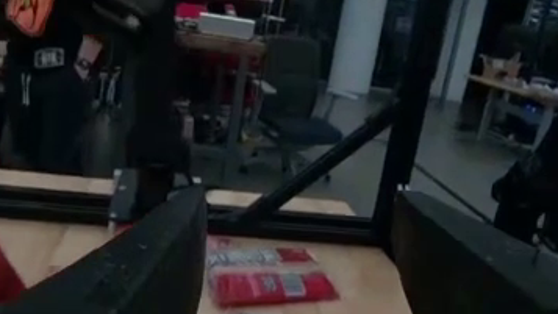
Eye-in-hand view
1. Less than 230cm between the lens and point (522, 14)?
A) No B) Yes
A
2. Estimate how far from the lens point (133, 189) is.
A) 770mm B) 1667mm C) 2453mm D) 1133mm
A
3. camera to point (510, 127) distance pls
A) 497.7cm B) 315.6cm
A
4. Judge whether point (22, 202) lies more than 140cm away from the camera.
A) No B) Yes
A
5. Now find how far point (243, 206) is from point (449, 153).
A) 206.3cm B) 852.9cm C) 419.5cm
C
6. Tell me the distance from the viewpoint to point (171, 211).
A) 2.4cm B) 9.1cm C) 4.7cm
B
